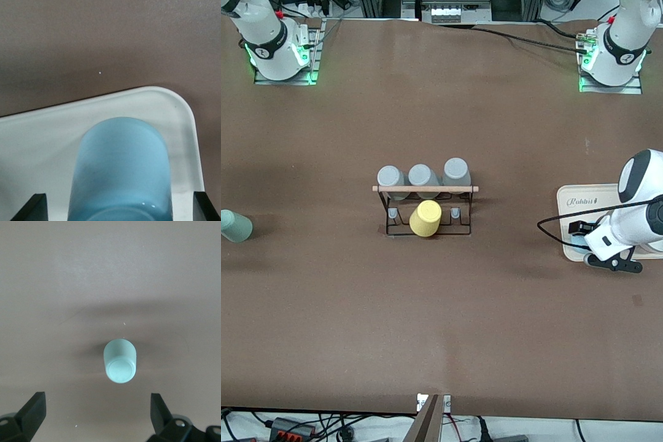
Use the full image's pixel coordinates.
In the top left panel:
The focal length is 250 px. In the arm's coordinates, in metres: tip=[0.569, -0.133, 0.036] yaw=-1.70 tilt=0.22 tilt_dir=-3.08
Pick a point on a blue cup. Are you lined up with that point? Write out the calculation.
Blue cup: pixel (120, 187)
Where the gripper would land: (121, 197)
Offset right in the image ≈ 0.002 m
Offset up in the image ≈ 0.032 m
Image right, in the arm's axes = (cos(yaw), sin(yaw)) = (cos(-1.70), sin(-1.70)) = (-0.129, -0.992)
Image up, in the arm's axes = (-sin(yaw), cos(yaw)) = (0.992, -0.129)
Move = offset right × image right + offset up × image up = 0.002 × (-0.129, -0.992) + 0.032 × (0.992, -0.129) = (0.031, -0.006) m
Target = tip + move = (0.569, -0.133) + (0.031, -0.006) = (0.600, -0.139) m
Length of the move = √(0.031² + (-0.006)²) = 0.032 m
Lined up (within 0.02 m)? 0.032 ≥ 0.02, so no
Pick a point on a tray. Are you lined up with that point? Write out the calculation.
Tray: pixel (15, 153)
Where the gripper would land: (121, 197)
Offset right in the image ≈ -0.085 m
Offset up in the image ≈ 0.013 m
Image right, in the arm's axes = (cos(yaw), sin(yaw)) = (cos(-1.70), sin(-1.70)) = (-0.129, -0.992)
Image up, in the arm's axes = (-sin(yaw), cos(yaw)) = (0.992, -0.129)
Move = offset right × image right + offset up × image up = -0.085 × (-0.129, -0.992) + 0.013 × (0.992, -0.129) = (0.024, 0.083) m
Target = tip + move = (0.569, -0.133) + (0.024, 0.083) = (0.593, -0.050) m
Length of the move = √(0.024² + 0.083²) = 0.086 m
Lined up (within 0.02 m)? 0.086 ≥ 0.02, so no
